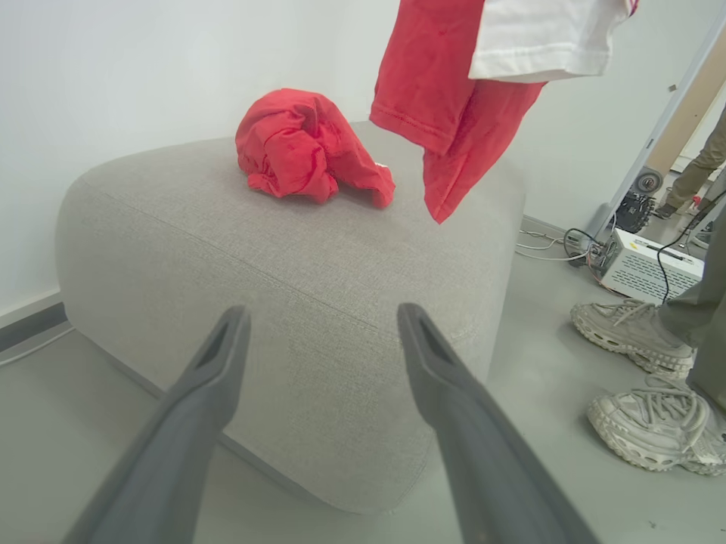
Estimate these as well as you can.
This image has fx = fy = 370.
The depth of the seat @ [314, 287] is 33.6 cm.
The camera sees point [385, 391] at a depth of 31.4 cm.
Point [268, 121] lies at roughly 38.5 cm from the camera.
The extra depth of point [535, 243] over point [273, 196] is 106.7 cm.
